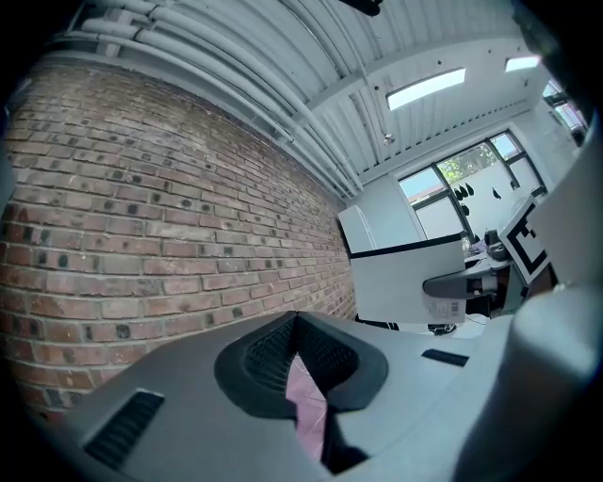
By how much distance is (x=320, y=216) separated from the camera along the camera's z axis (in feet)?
4.666

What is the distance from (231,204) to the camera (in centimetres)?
61.1

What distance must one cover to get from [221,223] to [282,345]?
22.50 inches

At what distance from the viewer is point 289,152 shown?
1434mm

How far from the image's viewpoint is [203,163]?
54.4 centimetres

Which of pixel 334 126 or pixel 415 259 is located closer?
pixel 415 259

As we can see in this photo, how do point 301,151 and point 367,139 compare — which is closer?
point 301,151

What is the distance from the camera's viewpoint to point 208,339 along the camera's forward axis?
62 mm

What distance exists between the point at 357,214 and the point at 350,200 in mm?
1285

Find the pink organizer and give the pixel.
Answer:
(308, 400)

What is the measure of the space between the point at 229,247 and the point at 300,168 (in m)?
1.301

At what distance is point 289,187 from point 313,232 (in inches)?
16.38

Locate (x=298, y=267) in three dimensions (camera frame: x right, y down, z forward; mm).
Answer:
(-8, 159, 839)

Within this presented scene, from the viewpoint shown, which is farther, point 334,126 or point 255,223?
point 334,126

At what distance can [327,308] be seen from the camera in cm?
92.5

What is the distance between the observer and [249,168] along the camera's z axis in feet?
2.628

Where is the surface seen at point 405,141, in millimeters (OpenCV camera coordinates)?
(1911, -1803, 1899)

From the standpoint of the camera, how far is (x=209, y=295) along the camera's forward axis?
41.0cm
